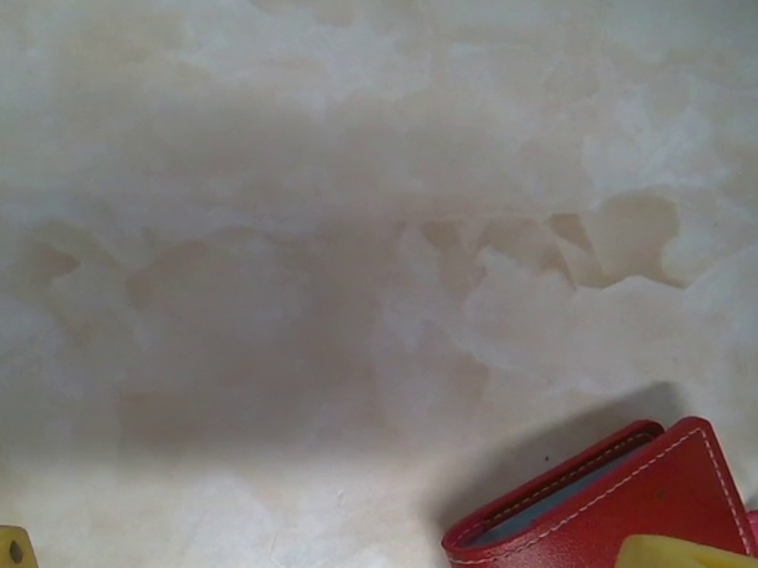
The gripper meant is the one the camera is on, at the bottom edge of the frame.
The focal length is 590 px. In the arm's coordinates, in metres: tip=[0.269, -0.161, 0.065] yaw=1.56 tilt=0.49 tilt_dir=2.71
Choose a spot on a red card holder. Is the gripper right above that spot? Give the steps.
Red card holder: pixel (532, 558)
Going straight down, the gripper lands at: (279, 481)
Error right in the image ≈ 0.058 m
Error up in the image ≈ -0.017 m
Image right, in the arm's axes = (cos(yaw), sin(yaw)) = (cos(1.56), sin(1.56)) = (0.011, 1.000)
Image up, in the arm's axes = (-sin(yaw), cos(yaw)) = (-1.000, 0.011)
Move = error right × image right + error up × image up = 0.058 × (0.011, 1.000) + (-0.017) × (-1.000, 0.011) = (0.018, 0.058) m
Goal = tip + move = (0.269, -0.161) + (0.018, 0.058) = (0.287, -0.103) m
Distance to move = √(0.018² + 0.058²) = 0.061 m
Lined up (within 0.02 m)? 0.061 ≥ 0.02, so no
